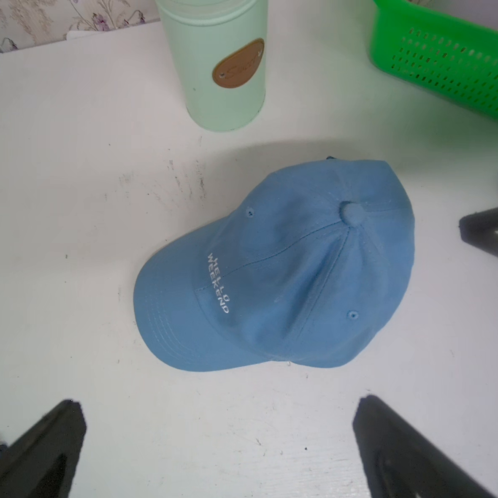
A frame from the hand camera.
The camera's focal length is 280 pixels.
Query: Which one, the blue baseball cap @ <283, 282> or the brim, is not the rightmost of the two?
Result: the brim
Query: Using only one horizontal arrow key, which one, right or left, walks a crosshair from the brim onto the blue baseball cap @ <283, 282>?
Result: right
